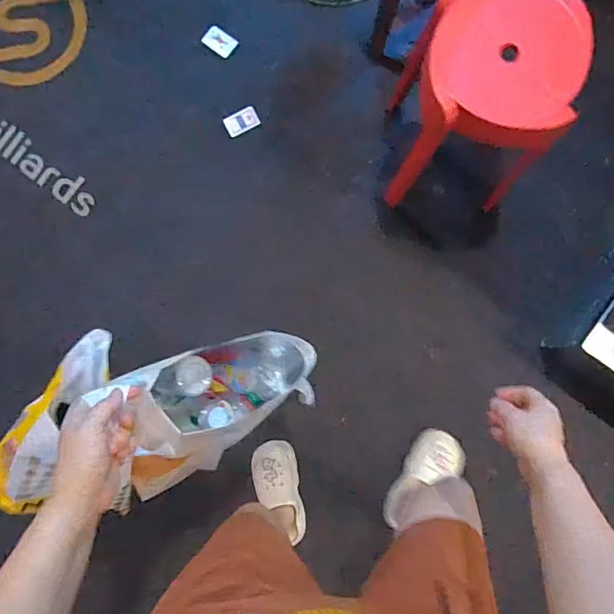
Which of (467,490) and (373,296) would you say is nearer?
(467,490)

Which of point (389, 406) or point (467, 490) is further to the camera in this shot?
point (389, 406)

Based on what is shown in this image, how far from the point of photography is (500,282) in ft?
4.20

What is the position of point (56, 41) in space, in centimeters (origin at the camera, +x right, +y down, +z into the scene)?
(-69.6, -73.8, 130.0)

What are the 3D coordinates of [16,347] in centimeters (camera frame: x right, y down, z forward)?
(-71.7, 10.1, 115.3)

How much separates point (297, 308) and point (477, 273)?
0.50 metres

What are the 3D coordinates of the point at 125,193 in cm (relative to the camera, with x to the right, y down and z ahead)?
(-50.9, -32.0, 131.4)

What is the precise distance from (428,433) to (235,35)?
1.20m

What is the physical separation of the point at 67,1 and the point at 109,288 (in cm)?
79.5

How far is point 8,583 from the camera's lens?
35.2cm

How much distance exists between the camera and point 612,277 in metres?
1.20

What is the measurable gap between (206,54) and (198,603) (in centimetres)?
130.4

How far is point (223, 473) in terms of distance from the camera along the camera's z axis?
126.7 cm

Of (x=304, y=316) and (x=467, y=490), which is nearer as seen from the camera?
(x=467, y=490)

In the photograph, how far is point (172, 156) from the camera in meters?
1.32

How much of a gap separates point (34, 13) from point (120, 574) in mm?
1489

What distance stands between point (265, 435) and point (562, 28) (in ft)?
3.66

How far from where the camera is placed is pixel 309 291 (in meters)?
1.30

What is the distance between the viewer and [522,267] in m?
1.28

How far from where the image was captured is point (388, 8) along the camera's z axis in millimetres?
1116

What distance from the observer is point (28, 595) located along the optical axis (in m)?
0.35
